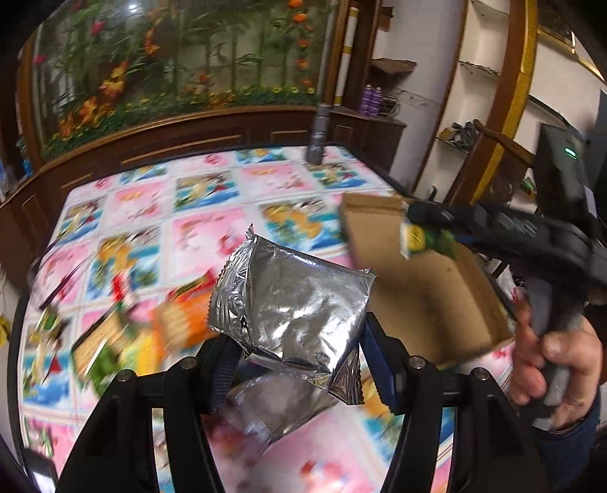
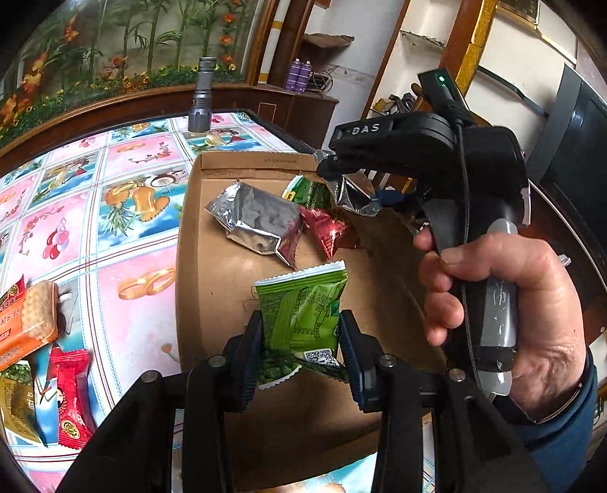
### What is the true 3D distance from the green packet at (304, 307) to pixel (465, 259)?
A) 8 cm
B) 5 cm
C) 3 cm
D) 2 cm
A

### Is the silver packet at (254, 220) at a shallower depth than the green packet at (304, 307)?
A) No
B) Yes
A

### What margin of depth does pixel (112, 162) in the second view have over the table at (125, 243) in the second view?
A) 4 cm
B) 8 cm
B

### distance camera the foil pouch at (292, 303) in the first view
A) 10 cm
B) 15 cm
A

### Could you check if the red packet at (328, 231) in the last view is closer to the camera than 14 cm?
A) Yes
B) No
B

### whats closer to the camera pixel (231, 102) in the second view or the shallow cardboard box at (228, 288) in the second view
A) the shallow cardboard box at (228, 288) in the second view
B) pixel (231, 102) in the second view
A

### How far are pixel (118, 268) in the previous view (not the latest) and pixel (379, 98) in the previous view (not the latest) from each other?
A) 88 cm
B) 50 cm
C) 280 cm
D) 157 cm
D

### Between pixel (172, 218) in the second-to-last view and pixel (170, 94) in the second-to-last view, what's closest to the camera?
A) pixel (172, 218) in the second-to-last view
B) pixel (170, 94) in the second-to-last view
A

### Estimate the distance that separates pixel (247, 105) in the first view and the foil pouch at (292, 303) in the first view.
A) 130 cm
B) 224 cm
A

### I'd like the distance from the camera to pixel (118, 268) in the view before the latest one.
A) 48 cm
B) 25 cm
B

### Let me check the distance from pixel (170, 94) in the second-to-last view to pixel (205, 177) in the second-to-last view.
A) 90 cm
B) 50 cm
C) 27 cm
A

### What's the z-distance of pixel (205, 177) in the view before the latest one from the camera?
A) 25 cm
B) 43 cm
B

